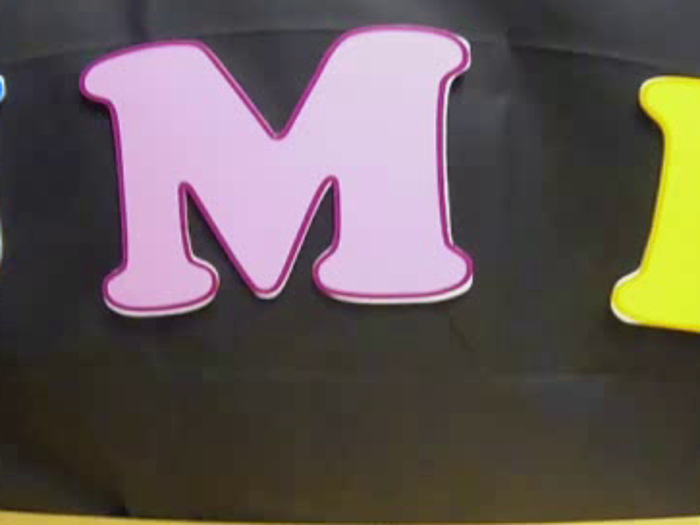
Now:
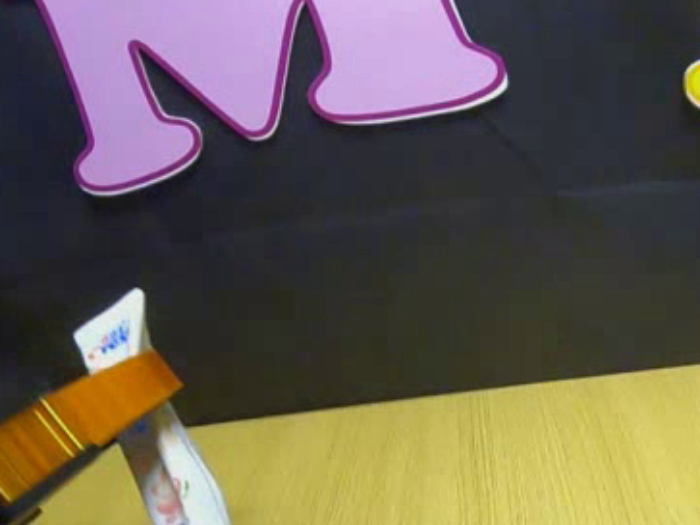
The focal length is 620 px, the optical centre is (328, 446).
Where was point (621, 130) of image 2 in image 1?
[552, 328]
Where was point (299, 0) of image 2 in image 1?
[328, 181]
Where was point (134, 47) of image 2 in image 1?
[182, 188]
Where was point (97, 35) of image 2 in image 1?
[154, 168]
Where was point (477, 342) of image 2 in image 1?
[398, 485]
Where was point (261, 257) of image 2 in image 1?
[238, 391]
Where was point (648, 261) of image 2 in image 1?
[551, 436]
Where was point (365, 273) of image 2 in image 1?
[320, 418]
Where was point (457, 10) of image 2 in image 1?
[449, 213]
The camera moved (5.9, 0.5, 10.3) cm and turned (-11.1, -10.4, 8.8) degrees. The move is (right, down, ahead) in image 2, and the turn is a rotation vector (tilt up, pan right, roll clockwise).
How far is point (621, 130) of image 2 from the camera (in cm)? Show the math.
Same point in image 1: (552, 328)
Lens distortion: too large to triangulate
Depth by eye ≈ 36.7 cm
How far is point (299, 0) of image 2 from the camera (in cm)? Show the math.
Same point in image 1: (328, 181)
Lens distortion: too large to triangulate
Depth by eye ≈ 33.3 cm
